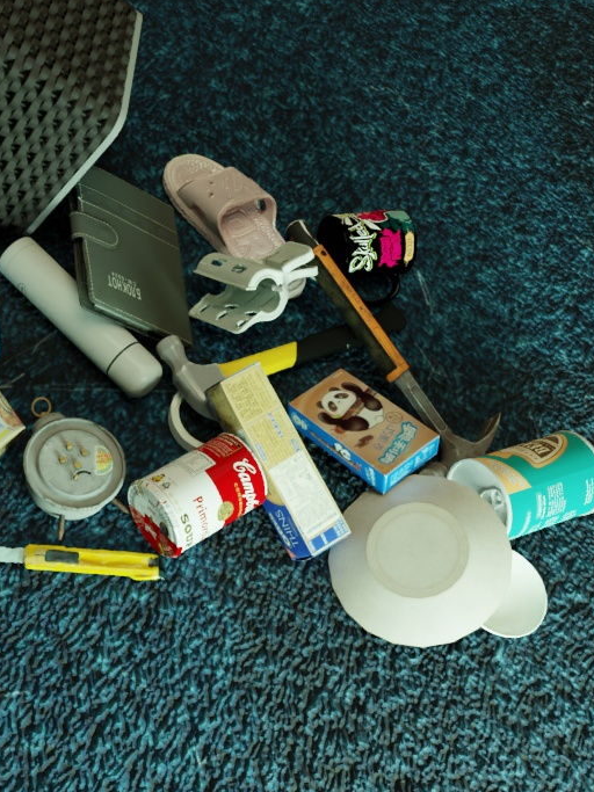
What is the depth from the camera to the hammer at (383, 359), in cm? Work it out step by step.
Edge pixels: (296, 224), (458, 461)
Physical size across the view ~ 33.7 cm
Size in the image = sqrt((458 - 296)**2 + (461 - 224)**2) = 287 px
Focal length ~ 1060 px
Depth = focal length * physical size / size in the image = 1060 * 33.7 / 287 = 124.5 cm
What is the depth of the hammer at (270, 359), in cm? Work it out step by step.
Edge pixels: (158, 356), (405, 319)
Physical size across the view ~ 29.1 cm
Size in the image = sqrt((405 - 158)**2 + (356 - 319)**2) = 250 px
Depth = focal length * physical size / size in the image = 1060 * 29.1 / 250 = 123.4 cm
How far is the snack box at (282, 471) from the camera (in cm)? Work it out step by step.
Edge pixels: (229, 375), (324, 550)
Physical size across the view ~ 21.0 cm
Size in the image = sqrt((324 - 229)**2 + (550 - 375)**2) = 199 px
Depth = focal length * physical size / size in the image = 1060 * 21.0 / 199 = 111.9 cm
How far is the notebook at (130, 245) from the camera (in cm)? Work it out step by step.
Edge pixels: (88, 170), (190, 344)
Physical size across the view ~ 23.1 cm
Size in the image = sqrt((190 - 88)**2 + (344 - 170)**2) = 202 px
Depth = focal length * physical size / size in the image = 1060 * 23.1 / 202 = 121.2 cm
